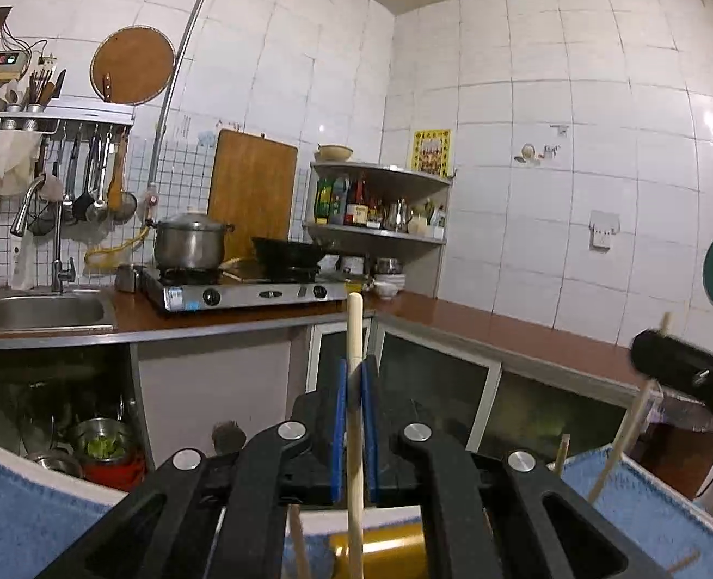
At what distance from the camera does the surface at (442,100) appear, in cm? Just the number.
169.9
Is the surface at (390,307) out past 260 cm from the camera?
No.
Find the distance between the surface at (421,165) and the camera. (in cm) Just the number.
182.8
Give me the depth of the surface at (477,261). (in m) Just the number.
1.631
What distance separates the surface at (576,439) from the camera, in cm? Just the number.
84.6
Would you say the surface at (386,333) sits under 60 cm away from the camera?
No.
